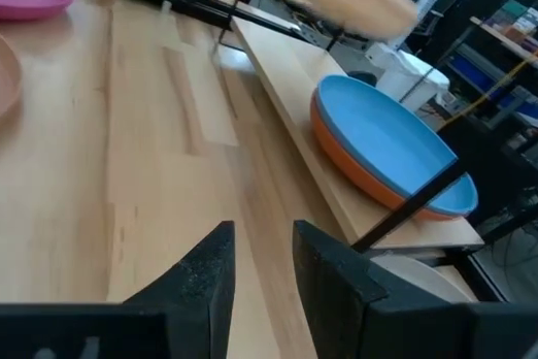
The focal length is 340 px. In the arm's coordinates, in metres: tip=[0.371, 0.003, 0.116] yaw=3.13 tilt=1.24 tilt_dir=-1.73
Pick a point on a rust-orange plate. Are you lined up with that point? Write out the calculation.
Rust-orange plate: at (354, 171)
Spot straight below the gripper: below the picture
Error right in the picture ≈ 0.123 m
Error up in the picture ≈ 0.150 m
Picture right, in the arm's axes = (cos(yaw), sin(yaw)) = (cos(3.13), sin(3.13)) = (-1.000, 0.012)
Picture up, in the arm's axes = (-sin(yaw), cos(yaw)) = (-0.012, -1.000)
Move = error right * picture right + error up * picture up = 0.123 * (-1.000, 0.012) + 0.150 * (-0.012, -1.000) = (-0.125, -0.149) m
Target = tip + move = (0.371, 0.003) + (-0.125, -0.149) = (0.246, -0.146) m
Length of the move = sqrt((-0.125)^2 + (-0.149)^2) = 0.194 m
Lined up (within 0.02 m)? 0.194 >= 0.02, so no
